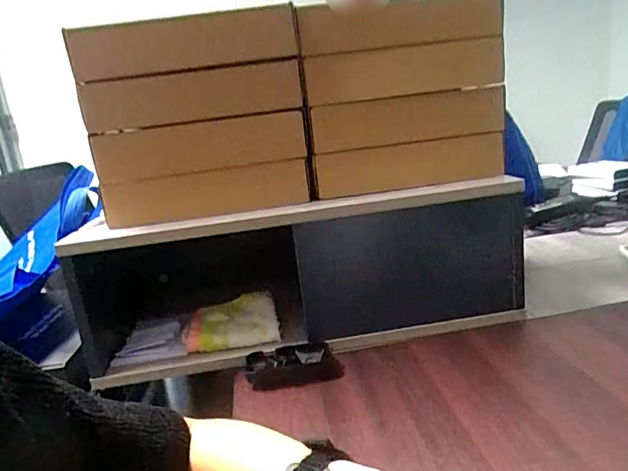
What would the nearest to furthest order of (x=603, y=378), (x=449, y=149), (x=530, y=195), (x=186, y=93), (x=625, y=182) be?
1. (x=603, y=378)
2. (x=186, y=93)
3. (x=449, y=149)
4. (x=530, y=195)
5. (x=625, y=182)

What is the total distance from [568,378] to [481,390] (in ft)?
0.33

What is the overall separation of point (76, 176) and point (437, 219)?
534mm

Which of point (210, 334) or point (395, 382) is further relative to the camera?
point (210, 334)

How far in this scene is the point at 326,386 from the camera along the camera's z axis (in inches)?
23.26

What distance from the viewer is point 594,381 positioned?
0.53 m

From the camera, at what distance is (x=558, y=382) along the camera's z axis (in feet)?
1.78

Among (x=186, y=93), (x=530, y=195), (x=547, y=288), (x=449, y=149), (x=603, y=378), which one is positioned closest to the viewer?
(x=603, y=378)

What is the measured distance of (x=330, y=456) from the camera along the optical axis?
1.007 feet

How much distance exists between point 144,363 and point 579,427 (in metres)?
0.53

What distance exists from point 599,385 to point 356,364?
0.28 meters

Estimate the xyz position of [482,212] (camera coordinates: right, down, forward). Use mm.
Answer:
(228, -31, 648)

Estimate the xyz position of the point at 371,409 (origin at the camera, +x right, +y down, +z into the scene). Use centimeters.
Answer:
(6.4, 19.4, 53.6)

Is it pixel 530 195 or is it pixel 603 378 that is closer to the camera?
pixel 603 378

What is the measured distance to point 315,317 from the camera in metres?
0.78

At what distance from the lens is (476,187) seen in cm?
63.5

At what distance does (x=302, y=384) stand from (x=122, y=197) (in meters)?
0.65

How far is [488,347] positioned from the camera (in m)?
0.62

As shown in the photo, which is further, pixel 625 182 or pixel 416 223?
pixel 625 182

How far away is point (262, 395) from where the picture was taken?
23.39 inches

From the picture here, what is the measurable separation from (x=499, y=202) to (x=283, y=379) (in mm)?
368

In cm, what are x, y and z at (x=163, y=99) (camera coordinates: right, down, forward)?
(-20.7, -18.7, 65.8)

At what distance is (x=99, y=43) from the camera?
79.1 centimetres
